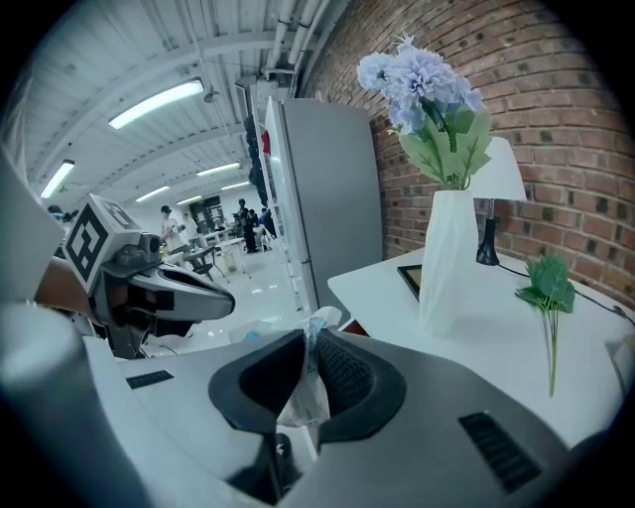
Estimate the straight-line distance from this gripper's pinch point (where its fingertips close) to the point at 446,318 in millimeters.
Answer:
199

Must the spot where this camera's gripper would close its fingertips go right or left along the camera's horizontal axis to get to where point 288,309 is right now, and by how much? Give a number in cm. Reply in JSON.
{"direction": "left", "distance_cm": 27.3}

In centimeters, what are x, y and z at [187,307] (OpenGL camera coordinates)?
(-12.3, -5.0, -11.2)

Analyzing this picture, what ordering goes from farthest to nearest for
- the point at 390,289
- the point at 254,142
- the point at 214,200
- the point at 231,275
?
the point at 214,200 > the point at 231,275 > the point at 254,142 > the point at 390,289

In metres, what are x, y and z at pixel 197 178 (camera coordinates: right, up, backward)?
(-2.913, 1.879, -2.869)

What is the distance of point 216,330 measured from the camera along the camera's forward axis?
3.763 ft

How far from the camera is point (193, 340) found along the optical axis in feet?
3.34

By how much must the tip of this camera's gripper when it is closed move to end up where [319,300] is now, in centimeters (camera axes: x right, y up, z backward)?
(2.5, -21.7, -76.1)

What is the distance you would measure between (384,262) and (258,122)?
54.19 inches

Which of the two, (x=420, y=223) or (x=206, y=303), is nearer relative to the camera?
(x=206, y=303)

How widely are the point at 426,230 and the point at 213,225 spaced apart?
4.16m

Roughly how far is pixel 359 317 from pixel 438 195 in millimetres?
247

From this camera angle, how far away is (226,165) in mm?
2866

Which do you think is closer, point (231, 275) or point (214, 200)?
point (231, 275)

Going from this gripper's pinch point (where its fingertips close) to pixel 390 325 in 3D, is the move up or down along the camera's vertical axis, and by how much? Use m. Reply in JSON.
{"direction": "down", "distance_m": 0.077}

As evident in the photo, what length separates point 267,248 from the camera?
11.224 ft

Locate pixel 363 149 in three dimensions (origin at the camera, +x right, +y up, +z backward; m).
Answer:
(0.264, 0.597, -0.727)

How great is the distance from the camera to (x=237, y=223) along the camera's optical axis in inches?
125.77

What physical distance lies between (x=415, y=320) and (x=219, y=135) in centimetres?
383.8

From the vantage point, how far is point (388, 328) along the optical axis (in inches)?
9.34

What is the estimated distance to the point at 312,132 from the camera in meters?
0.61

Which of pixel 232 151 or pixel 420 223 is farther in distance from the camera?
pixel 232 151

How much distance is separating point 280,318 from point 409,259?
3.872 ft

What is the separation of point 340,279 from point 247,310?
137.4cm

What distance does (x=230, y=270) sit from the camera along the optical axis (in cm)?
244.6

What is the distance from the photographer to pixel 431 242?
17.2 centimetres

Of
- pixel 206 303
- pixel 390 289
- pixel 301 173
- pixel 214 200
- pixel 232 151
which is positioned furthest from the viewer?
pixel 214 200
